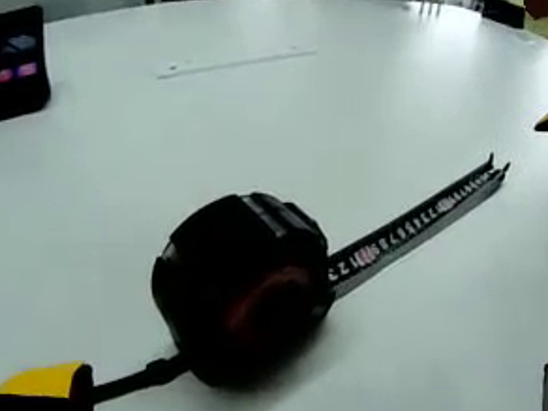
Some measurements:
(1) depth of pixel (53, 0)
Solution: 93.5 centimetres
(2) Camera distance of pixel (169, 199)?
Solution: 32.1 centimetres
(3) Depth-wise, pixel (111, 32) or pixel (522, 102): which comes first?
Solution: pixel (522, 102)
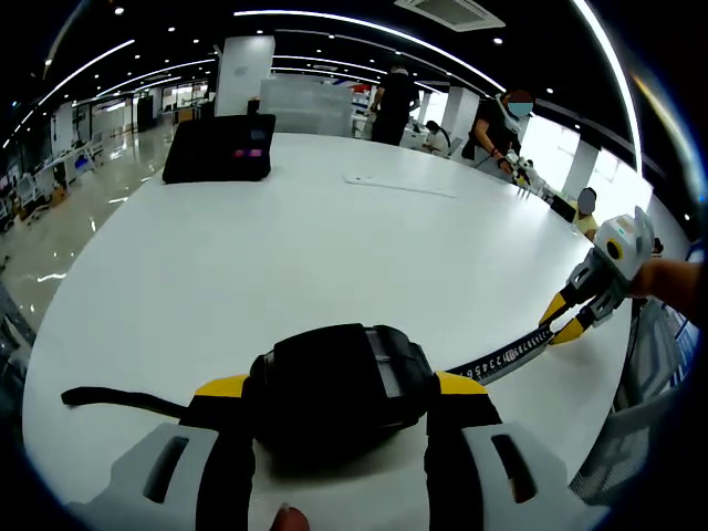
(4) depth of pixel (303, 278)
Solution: 23.3 centimetres
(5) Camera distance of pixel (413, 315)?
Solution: 22.0 centimetres
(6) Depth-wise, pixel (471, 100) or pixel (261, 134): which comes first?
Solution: pixel (261, 134)
